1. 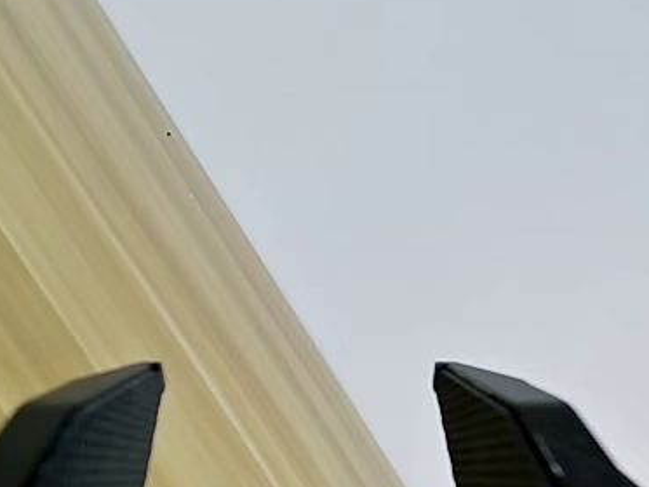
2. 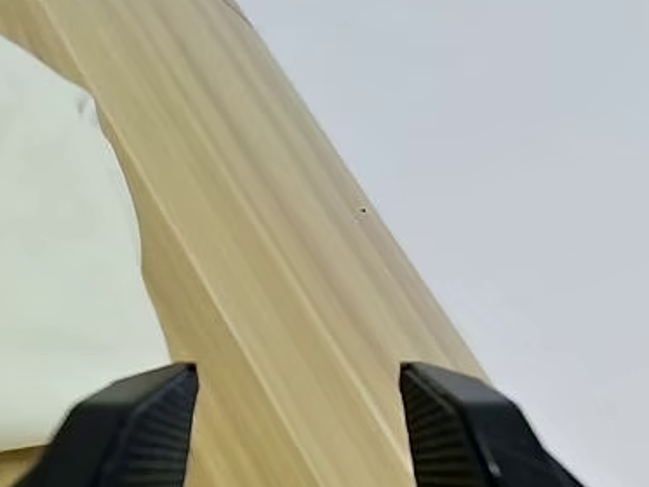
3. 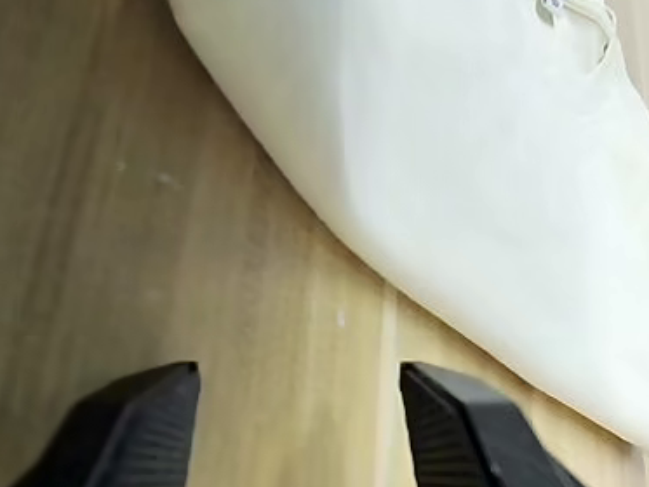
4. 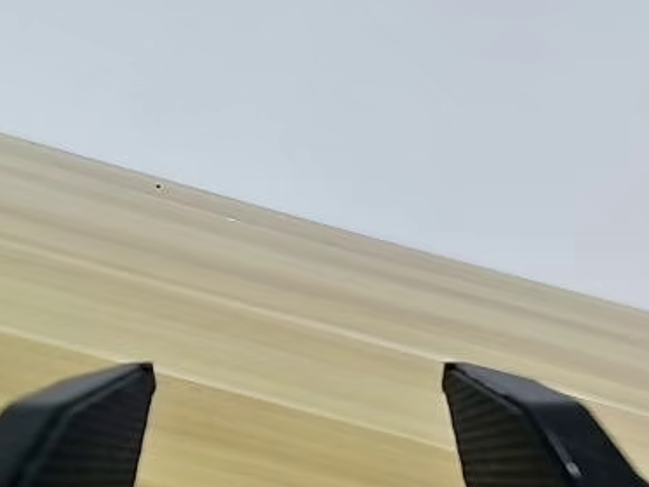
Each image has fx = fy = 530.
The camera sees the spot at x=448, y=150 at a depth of 0.535 meters.
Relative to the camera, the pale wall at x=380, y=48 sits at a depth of 0.504 meters.
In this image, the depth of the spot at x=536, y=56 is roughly 0.513 meters.
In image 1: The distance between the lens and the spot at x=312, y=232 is 0.620 meters.
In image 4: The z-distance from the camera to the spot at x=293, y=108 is 0.519 meters.
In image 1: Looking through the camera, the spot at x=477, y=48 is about 0.608 meters away.
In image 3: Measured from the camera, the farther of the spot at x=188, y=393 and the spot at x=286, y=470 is the spot at x=286, y=470.
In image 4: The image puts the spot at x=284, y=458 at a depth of 0.203 meters.
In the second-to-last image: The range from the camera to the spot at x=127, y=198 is 0.105 meters.
